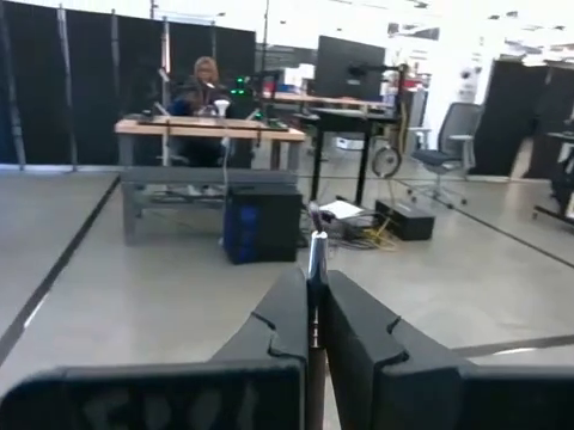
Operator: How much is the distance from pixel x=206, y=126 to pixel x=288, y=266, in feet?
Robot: 3.5 ft.
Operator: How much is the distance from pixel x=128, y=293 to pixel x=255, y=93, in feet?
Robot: 6.0 ft.
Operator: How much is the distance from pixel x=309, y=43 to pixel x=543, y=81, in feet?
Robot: 8.8 ft.
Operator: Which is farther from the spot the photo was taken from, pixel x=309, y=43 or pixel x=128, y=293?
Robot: Pixel x=309, y=43.
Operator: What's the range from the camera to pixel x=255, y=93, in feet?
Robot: 10.1 ft.
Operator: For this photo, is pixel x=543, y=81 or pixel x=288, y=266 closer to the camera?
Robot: Pixel x=288, y=266.
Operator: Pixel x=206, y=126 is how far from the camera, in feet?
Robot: 8.2 ft.
